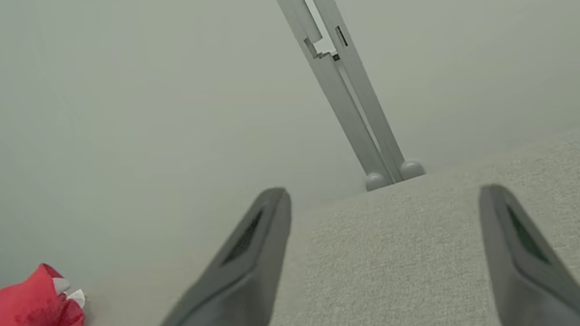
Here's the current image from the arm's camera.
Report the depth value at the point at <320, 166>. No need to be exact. 86 cm
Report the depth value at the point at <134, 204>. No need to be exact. 102 cm
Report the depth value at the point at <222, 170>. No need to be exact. 92 cm
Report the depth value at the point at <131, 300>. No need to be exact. 56 cm
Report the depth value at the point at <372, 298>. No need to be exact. 35 cm
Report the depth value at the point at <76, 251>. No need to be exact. 113 cm
